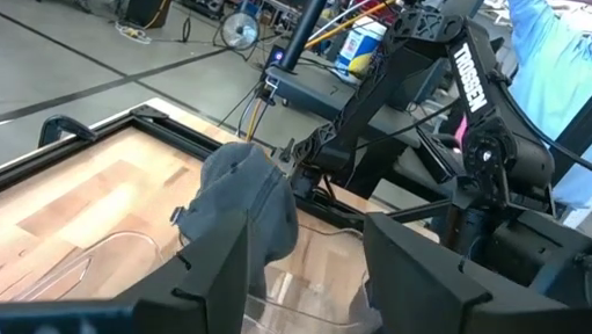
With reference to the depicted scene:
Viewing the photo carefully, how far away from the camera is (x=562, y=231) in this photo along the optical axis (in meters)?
0.324

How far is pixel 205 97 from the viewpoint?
344.3cm

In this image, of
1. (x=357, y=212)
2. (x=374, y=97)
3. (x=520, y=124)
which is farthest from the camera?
(x=357, y=212)

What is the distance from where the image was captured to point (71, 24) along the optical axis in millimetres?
3547

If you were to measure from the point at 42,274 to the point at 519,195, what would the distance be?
499mm

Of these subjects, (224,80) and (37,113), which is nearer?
(37,113)

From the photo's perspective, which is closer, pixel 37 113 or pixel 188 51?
pixel 37 113

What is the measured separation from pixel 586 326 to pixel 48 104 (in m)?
2.776

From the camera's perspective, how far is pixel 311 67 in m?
1.236

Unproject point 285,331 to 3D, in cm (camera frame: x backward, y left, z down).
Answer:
(-47.8, 1.4, 20.8)

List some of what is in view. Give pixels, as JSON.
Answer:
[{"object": "light blue shirt", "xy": [586, 53]}]

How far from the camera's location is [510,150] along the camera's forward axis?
35.9 centimetres

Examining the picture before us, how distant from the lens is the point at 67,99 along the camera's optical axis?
7.940ft

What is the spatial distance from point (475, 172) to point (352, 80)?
0.957m

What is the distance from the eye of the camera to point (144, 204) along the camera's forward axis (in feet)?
1.841

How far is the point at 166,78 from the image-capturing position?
341.5cm

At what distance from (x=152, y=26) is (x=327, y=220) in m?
4.364

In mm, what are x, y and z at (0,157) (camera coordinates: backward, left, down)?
(-1737, 1437, -48)
